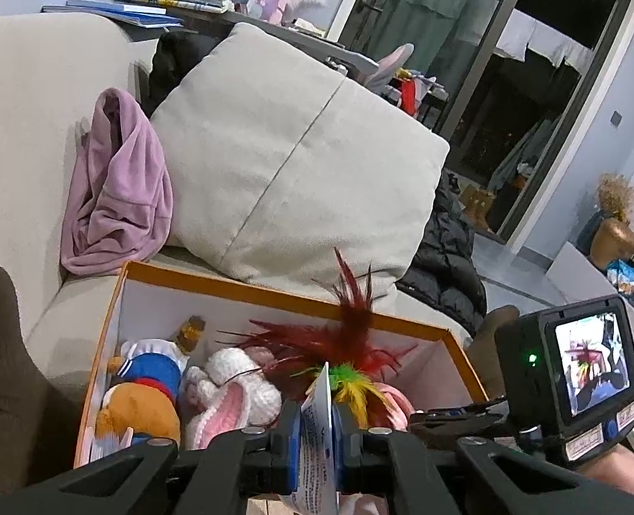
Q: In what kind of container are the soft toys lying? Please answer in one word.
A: Box
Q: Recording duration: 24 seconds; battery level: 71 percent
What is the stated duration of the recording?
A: 24 seconds
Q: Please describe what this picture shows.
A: A black gripper holds a white printed tag or card over an orange-rimmed box of soft toys and colourful feathers, in front of a pale sofa with a large cushion and a purple cloth, while a device with a lit screen is visible at the right.
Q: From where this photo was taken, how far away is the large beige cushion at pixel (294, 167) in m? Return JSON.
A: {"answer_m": 0.553}
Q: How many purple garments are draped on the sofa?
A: One
